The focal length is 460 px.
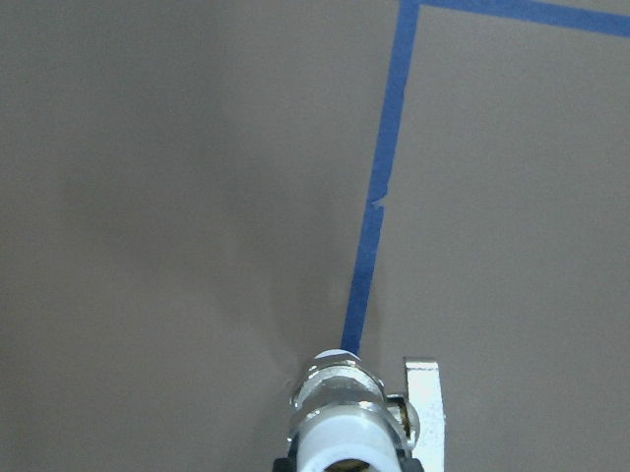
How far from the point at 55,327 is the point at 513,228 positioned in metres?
0.245

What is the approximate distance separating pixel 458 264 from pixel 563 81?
104mm

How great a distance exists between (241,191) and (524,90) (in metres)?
0.150

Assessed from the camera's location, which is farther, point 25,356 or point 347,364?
point 25,356

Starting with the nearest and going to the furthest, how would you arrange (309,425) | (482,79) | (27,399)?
(309,425), (482,79), (27,399)

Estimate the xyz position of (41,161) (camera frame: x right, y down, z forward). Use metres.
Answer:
(-0.141, -0.039, 0.235)

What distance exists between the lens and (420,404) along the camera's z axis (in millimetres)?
190

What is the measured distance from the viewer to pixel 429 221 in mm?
234

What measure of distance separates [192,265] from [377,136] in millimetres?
116

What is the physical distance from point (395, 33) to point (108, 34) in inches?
5.64

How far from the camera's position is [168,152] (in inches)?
9.19

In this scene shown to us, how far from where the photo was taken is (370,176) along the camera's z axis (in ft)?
0.762

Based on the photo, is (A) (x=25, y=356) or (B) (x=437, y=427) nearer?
(B) (x=437, y=427)

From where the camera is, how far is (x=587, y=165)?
0.229m

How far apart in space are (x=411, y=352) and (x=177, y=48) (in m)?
0.196

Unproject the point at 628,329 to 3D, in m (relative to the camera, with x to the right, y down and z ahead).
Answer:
(0.163, 0.048, 0.237)

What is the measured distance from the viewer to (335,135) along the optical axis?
0.231 meters

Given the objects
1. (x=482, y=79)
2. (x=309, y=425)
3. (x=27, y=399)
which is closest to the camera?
(x=309, y=425)

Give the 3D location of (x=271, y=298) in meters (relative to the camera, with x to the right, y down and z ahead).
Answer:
(-0.023, 0.032, 0.239)

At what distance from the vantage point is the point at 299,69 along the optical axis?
0.228 metres

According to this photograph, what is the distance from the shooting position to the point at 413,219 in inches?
9.20

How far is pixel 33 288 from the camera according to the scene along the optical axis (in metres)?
0.241

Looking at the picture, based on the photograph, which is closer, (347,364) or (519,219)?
(347,364)
